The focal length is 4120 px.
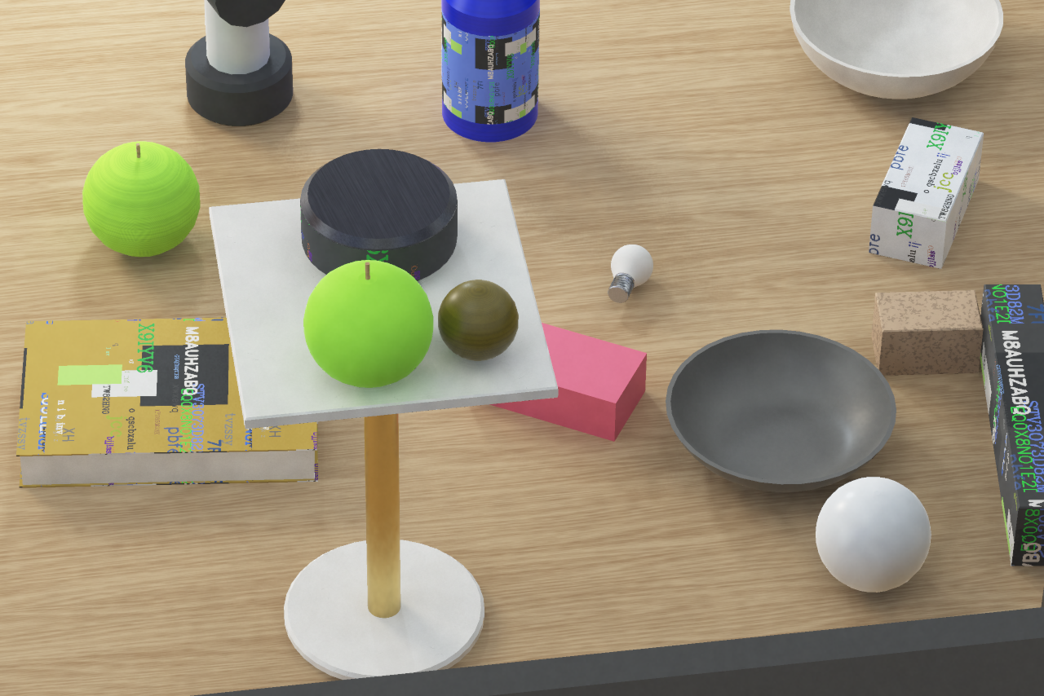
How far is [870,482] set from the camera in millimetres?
2373

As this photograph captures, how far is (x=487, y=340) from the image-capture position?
2151 millimetres

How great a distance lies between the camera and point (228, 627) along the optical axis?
2370 millimetres

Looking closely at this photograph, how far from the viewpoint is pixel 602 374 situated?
2491 mm

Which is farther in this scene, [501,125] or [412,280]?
[501,125]

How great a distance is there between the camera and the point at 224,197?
2.663 meters

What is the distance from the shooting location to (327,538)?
95.53 inches

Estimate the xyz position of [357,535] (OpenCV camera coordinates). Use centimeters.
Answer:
(-9.7, 11.0, 242.9)

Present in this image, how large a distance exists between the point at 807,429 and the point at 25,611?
0.486 meters

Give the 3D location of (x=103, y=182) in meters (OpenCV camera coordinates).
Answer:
(-0.262, -0.104, 2.579)

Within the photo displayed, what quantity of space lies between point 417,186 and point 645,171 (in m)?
0.479

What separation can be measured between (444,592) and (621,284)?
28.5cm

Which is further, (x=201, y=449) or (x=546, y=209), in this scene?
(x=546, y=209)

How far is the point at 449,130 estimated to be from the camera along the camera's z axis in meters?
2.718

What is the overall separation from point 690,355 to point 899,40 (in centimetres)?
35.4

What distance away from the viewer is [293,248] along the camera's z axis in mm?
2244

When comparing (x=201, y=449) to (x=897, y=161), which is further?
(x=897, y=161)

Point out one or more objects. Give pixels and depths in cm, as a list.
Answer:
- book (145,409): 247.0 cm
